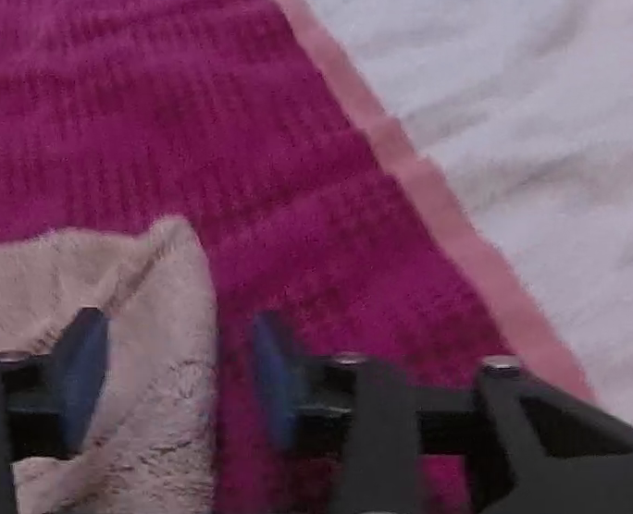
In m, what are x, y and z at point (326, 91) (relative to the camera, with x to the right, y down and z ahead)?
(0.004, -0.060, 0.249)

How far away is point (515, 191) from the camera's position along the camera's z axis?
0.200 metres

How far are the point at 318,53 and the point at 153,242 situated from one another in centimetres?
11.8

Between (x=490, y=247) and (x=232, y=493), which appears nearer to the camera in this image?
(x=232, y=493)

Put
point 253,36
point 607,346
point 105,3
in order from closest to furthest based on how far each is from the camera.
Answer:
1. point 607,346
2. point 253,36
3. point 105,3

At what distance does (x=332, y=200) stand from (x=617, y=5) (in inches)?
6.45

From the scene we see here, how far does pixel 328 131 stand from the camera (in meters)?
0.234

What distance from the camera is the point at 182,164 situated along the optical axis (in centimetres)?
23.5

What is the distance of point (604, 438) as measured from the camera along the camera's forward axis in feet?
0.258

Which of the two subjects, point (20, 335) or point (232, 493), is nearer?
point (232, 493)

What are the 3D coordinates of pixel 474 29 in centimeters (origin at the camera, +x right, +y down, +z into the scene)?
(6.6, -8.9, 26.4)

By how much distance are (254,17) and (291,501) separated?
0.220m

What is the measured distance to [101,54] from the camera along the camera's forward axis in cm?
28.6

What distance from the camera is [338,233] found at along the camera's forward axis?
7.92 inches

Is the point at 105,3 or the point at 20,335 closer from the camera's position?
the point at 20,335

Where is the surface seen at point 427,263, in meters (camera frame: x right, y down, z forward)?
(0.030, 0.002, 0.186)

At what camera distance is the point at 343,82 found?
251mm

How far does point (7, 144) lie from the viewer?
25.4 cm

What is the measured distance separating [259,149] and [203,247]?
0.046 metres

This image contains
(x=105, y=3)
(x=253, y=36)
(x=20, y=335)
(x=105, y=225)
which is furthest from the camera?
(x=105, y=3)

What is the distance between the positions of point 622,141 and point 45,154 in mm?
208

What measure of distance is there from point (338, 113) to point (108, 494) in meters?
0.154

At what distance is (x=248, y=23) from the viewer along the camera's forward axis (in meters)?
0.287
